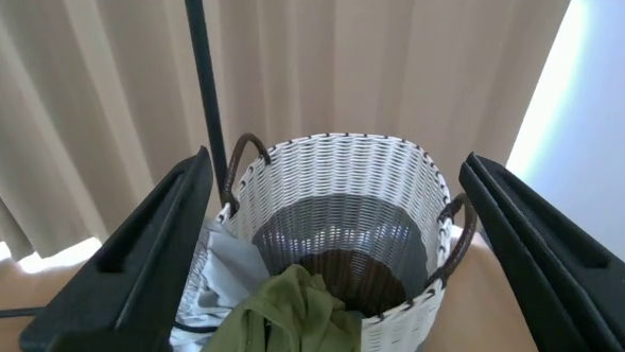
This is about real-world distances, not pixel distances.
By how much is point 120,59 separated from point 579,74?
3.057ft

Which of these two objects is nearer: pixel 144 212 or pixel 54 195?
pixel 144 212

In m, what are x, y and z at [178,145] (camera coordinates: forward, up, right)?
(0.781, 0.068, -0.302)

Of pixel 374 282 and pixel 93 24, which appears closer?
pixel 93 24

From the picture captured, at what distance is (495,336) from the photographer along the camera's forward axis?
2.725 feet

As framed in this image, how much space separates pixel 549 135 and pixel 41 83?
3.559 ft

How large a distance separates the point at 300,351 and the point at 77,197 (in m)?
0.747

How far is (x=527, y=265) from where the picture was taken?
0.118 m

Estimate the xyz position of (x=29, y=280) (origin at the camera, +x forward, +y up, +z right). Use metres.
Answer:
(0.881, -0.271, -0.733)

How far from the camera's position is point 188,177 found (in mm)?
145

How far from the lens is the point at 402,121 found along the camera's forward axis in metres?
0.837

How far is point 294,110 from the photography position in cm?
77.6

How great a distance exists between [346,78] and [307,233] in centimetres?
34.7

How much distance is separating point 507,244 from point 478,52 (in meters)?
0.763

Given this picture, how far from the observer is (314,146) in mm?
629

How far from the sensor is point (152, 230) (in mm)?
121

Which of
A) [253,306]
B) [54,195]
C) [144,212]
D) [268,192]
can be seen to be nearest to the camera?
[144,212]

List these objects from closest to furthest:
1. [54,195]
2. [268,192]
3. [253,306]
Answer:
[253,306] < [268,192] < [54,195]

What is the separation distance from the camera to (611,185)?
2.204 ft

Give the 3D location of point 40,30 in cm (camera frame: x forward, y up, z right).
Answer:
(60.4, 25.7, -47.8)

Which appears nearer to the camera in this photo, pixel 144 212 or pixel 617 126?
pixel 144 212

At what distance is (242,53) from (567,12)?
695 mm

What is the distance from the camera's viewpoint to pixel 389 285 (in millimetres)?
760
